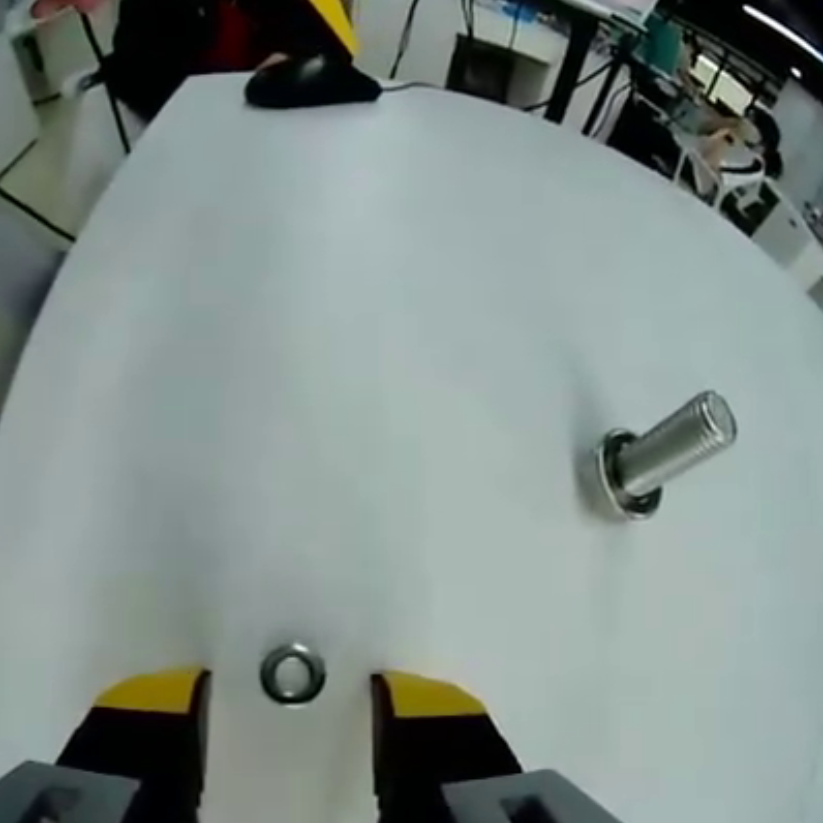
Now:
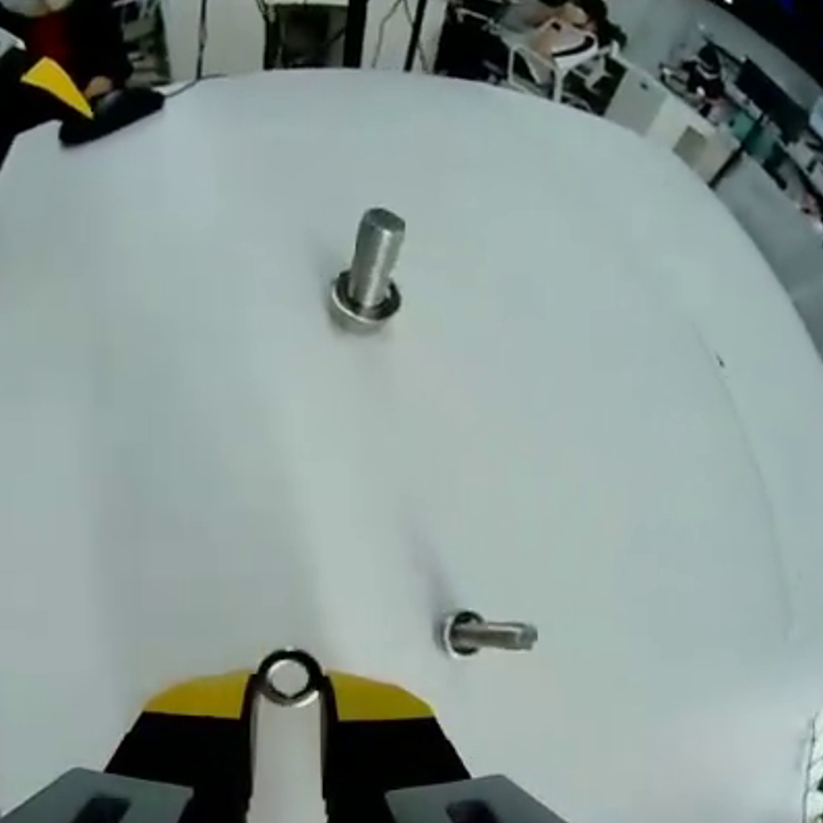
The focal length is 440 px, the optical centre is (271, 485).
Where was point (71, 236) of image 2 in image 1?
[248, 221]
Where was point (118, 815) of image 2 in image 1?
on the gripper
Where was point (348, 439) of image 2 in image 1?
[561, 673]
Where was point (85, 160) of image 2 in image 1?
[268, 127]
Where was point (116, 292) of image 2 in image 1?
[308, 335]
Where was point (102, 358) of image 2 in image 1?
[270, 440]
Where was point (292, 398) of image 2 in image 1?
[520, 600]
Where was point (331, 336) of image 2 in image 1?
[579, 517]
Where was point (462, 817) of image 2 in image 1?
on the gripper
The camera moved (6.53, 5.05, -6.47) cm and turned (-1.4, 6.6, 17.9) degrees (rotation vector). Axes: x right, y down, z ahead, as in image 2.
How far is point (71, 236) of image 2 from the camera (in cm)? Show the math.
Same point in image 1: (248, 221)
Lens distortion: too large to triangulate
Estimated depth ~ 24.2 cm
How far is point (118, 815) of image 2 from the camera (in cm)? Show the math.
Same point in image 1: it moves with the camera, so can't triangulate
Estimated depth ~ 5.1 cm
